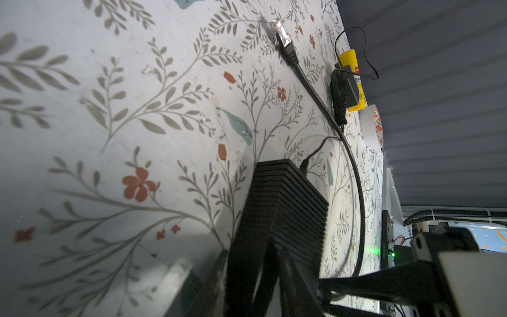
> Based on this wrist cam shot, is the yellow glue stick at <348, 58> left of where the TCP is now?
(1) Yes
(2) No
2
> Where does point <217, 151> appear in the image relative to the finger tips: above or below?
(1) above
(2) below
1
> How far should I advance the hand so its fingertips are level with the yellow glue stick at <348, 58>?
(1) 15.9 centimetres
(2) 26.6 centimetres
2
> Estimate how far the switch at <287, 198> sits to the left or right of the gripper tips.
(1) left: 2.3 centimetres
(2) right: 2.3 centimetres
2
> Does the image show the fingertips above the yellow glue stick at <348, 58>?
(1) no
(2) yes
1
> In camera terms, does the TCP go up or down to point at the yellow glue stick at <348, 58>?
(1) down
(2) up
2
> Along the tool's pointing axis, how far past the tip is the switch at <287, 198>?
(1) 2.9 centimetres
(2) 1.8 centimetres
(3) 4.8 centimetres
1
